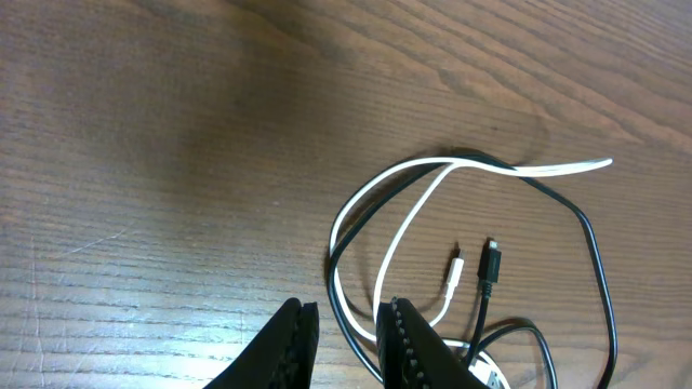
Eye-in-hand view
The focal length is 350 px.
Q1. Report the depth value at the point at x=2, y=141. Reply in plain English.
A1. By my estimate, the point at x=2, y=141 is 14.5 cm from the camera.

Q2. Tell me if the point at x=325, y=191 is beyond 9 cm from the camera. Write 1 for yes and 0 for no.
A2. 1

Q3. Find the distance between the point at x=297, y=202 and the camera. Reply in plain English.
A3. The point at x=297, y=202 is at a depth of 18.9 cm.

Q4. From the camera, how far is the point at x=34, y=24? Reply in plain English.
A4. Seen from the camera, the point at x=34, y=24 lies at a depth of 14.9 cm.

Q5. What's the distance from my viewpoint to the point at x=157, y=356? Reply in plain English.
A5. The point at x=157, y=356 lies at roughly 16.5 cm from the camera.

Q6. What's the z-distance of the point at x=506, y=136 from the camera? Reply in plain English.
A6. By my estimate, the point at x=506, y=136 is 24.2 cm from the camera.

